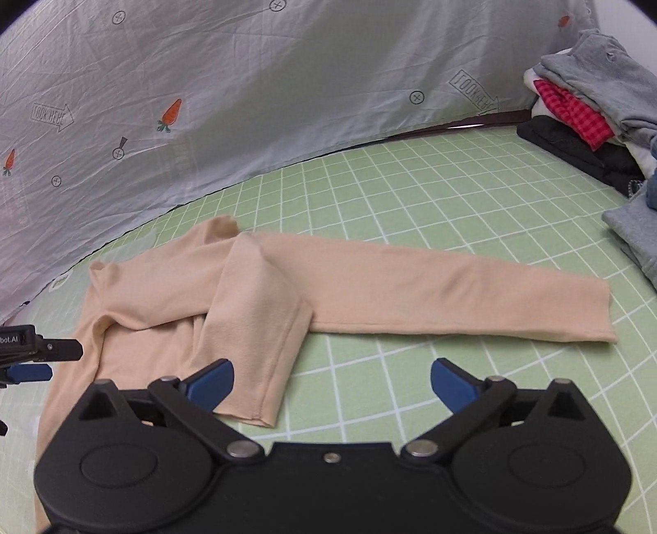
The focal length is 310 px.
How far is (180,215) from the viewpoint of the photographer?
1.664 ft

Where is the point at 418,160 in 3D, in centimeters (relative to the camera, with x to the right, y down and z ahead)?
(13.4, -20.0, 45.0)

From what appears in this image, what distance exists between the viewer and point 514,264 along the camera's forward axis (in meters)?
0.256

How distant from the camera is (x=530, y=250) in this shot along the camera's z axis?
266 mm

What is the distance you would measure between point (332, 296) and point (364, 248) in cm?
6.9

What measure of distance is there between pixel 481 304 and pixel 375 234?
145 mm

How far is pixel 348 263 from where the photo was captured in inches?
12.15

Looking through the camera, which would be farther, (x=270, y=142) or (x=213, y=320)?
(x=270, y=142)

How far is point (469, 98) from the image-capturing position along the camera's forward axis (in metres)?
0.454

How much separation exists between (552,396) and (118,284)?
1.608ft

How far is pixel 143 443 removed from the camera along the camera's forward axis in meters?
0.049

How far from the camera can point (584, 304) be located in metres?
0.206

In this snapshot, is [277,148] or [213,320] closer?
[213,320]

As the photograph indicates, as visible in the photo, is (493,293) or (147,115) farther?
(147,115)

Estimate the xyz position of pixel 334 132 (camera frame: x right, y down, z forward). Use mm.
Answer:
(-3, -284, 520)

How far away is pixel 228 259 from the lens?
10.87 inches

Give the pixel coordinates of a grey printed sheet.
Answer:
(246, 81)

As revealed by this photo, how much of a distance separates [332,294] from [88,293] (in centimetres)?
38.9
